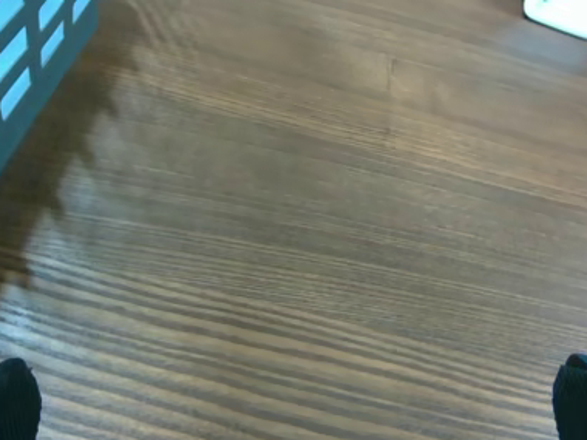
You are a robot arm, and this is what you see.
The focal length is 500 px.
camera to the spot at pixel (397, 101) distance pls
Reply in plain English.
35.6 cm from the camera.

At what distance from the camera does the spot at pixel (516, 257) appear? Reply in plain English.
Depth: 30.7 cm.

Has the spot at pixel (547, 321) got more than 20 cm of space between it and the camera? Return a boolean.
True

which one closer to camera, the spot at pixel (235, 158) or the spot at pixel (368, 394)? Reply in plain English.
Looks like the spot at pixel (368, 394).

